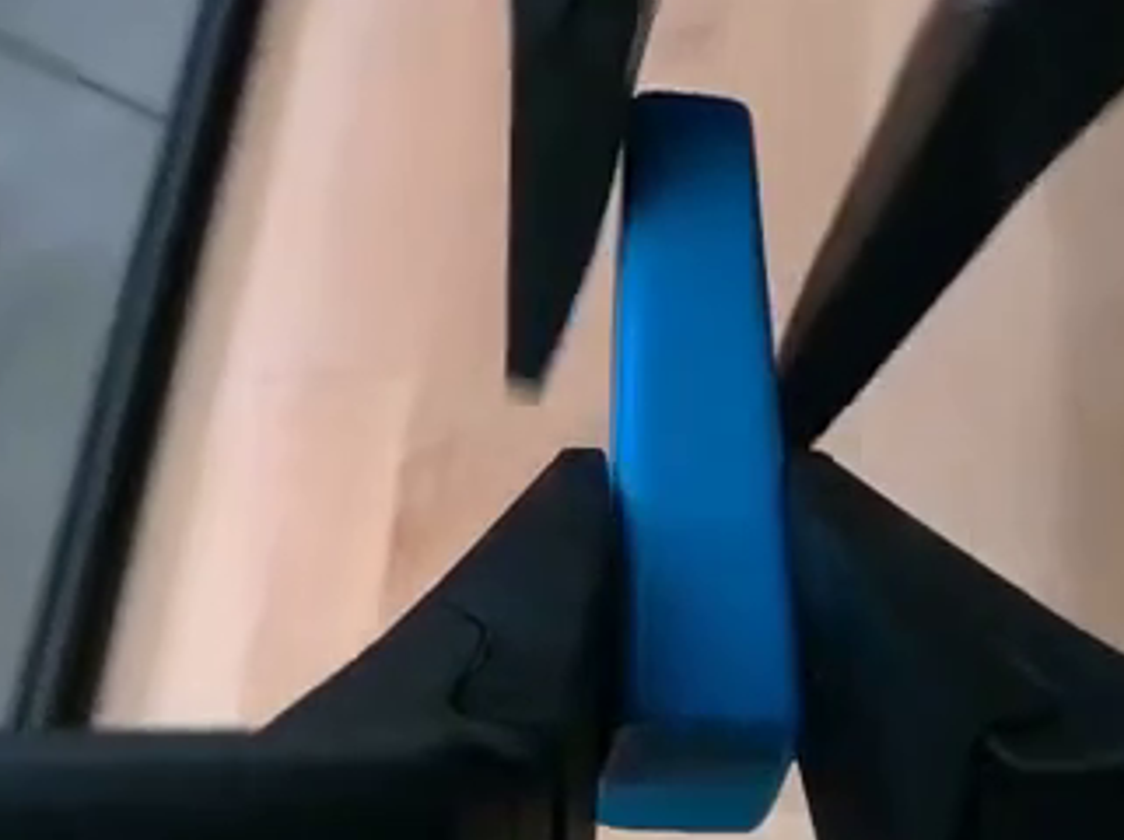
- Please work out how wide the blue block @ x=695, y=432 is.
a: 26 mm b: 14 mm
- b
